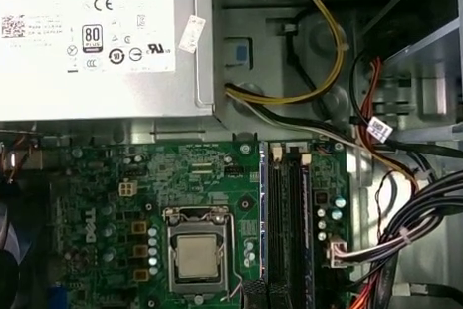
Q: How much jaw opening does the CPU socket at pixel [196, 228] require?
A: about 5 cm
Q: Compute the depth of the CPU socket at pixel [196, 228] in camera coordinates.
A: about 30 cm
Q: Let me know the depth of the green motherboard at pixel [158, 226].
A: about 30 cm
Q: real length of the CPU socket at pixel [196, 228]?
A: about 7 cm
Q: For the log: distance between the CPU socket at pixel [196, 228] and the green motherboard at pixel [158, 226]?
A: about 3 cm
